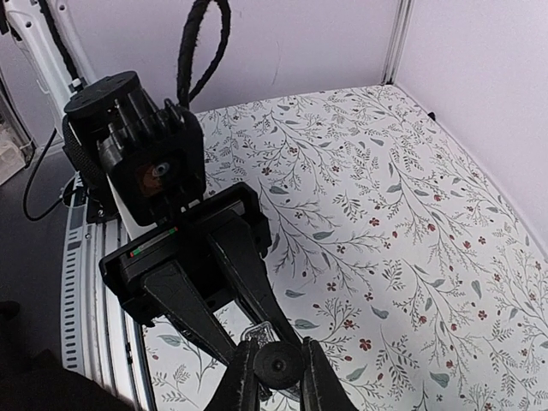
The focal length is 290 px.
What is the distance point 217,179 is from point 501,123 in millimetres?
598

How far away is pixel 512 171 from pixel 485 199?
104mm

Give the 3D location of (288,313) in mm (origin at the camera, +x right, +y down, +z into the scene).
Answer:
(18, 143, 363)

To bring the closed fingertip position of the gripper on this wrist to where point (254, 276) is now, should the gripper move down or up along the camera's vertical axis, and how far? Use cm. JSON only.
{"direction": "up", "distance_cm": 1.9}

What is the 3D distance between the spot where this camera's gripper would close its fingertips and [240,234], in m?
0.065

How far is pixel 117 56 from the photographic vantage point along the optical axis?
0.518 meters

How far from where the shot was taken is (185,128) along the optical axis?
3.45 inches

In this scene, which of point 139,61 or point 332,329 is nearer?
point 332,329

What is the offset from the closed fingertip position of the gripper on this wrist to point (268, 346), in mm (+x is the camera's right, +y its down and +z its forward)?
(-3, -11, -16)

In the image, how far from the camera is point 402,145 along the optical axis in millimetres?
573

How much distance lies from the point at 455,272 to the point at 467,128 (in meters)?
0.385

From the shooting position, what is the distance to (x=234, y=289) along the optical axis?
0.144 m

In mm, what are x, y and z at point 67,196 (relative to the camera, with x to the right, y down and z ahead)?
(-413, -15, 479)

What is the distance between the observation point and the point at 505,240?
0.425 m

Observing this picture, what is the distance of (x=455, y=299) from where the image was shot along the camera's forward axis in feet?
1.196

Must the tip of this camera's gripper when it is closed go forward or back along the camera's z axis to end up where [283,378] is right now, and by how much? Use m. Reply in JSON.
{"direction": "back", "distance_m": 0.024}

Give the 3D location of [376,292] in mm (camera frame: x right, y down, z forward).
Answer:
(141, 124, 379)

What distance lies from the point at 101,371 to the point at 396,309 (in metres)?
0.412

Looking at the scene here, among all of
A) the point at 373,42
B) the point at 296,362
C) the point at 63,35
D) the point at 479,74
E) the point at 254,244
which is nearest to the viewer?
the point at 296,362

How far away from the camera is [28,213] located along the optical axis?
1.476ft

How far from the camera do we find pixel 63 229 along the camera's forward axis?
0.432 m

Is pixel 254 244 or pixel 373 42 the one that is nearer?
pixel 254 244

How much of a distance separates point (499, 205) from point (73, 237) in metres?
0.816

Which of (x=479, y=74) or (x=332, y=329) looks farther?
(x=479, y=74)

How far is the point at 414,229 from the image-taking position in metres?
0.443

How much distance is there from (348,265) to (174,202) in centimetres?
33.7

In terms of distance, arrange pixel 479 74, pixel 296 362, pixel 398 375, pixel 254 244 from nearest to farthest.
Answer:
pixel 296 362, pixel 254 244, pixel 398 375, pixel 479 74
